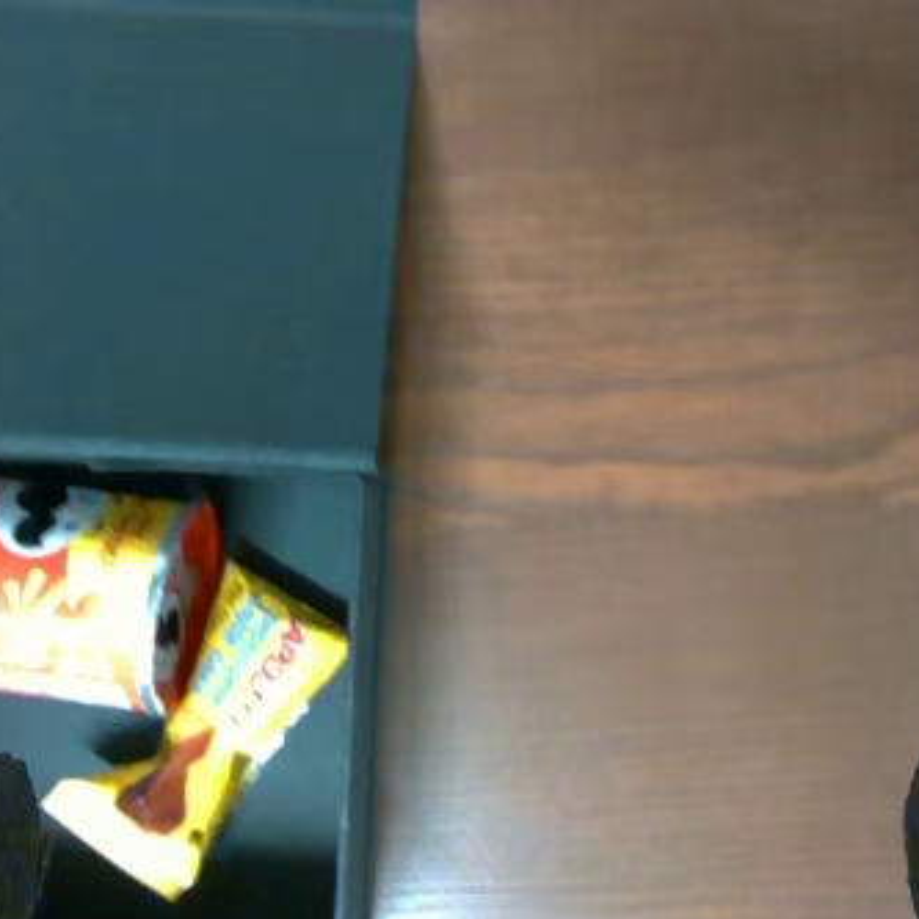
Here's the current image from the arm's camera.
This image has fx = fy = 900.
If you faced the camera, which of your ears, right or left, would be nearer to the lid?

Right.

If you guide a person facing the camera toward the yellow snack packet at x=144, y=812 by clock directions, with 12 straight ahead, is it closer to 9 o'clock or 3 o'clock?

3 o'clock.

Someone sees this photo reflected in a mirror. Which half, left or right, should they look at to find the yellow snack packet at x=144, y=812?

Right.

